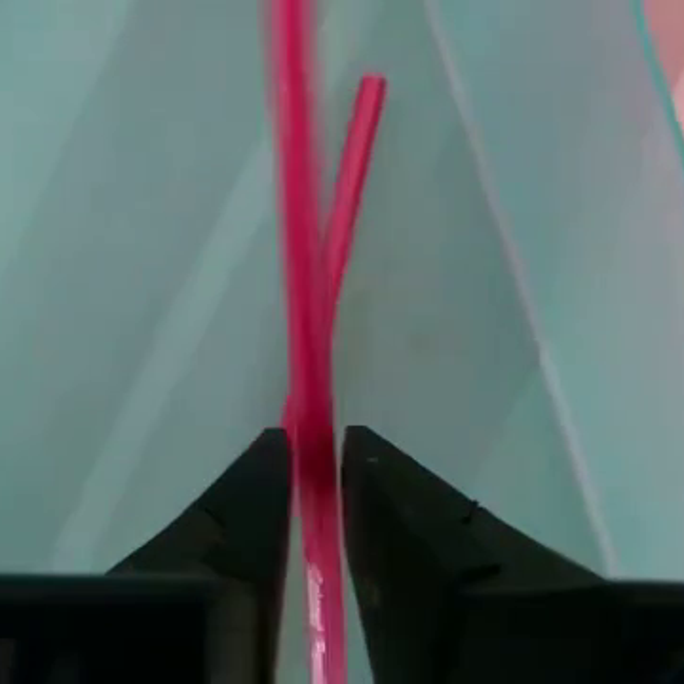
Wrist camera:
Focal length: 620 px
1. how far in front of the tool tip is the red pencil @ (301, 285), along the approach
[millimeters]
66
